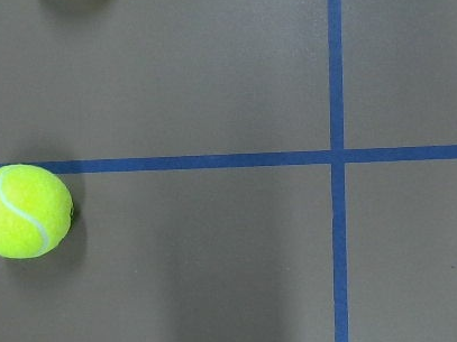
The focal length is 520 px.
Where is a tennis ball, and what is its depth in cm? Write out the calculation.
Position in the image: (21, 202)
Edge pixels: (20, 165), (20, 258)
Apparent span = 258 − 165 = 93 px
True span ≈ 6.5 cm
Depth = focal length × true span ÷ apparent span = 520 × 6.5 ÷ 93 = 36.3 cm
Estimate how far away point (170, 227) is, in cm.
39.9
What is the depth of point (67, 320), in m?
0.405
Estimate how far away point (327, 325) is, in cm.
38.5
